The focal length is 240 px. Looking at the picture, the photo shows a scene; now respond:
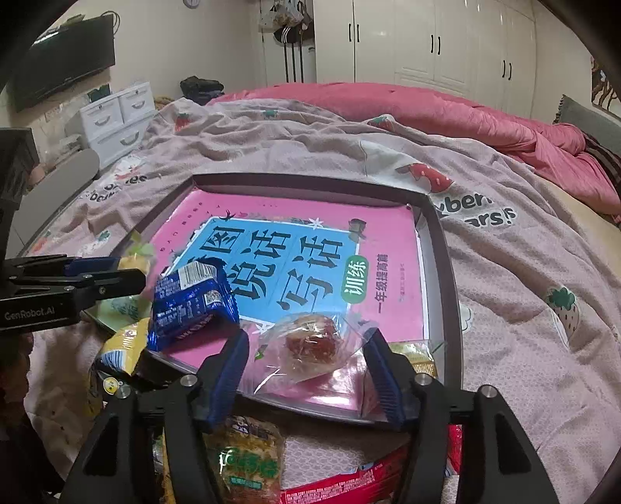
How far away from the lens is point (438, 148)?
1.112 feet

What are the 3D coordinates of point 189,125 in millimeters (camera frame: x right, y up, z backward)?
(-318, 394, -499)

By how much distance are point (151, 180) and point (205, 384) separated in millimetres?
395

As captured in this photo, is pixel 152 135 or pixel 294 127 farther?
pixel 152 135

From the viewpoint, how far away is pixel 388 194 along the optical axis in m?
0.24

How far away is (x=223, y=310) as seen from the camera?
0.15 metres

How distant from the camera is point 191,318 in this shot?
14.1cm

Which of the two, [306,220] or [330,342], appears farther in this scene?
[306,220]

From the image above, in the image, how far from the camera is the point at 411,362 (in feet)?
0.38

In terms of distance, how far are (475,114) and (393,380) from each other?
0.80 m

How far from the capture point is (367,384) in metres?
0.12

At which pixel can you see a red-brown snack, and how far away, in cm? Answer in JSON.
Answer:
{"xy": [310, 342], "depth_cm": 11.7}

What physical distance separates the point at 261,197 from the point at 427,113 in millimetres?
540

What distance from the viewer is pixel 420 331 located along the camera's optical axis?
0.504ft

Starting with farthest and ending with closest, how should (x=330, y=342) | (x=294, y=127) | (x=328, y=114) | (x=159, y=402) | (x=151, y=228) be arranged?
(x=328, y=114), (x=294, y=127), (x=151, y=228), (x=330, y=342), (x=159, y=402)

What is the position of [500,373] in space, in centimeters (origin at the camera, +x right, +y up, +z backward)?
(14.0, -7.5, -11.8)

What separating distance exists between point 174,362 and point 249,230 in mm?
149

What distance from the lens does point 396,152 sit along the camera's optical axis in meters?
0.30
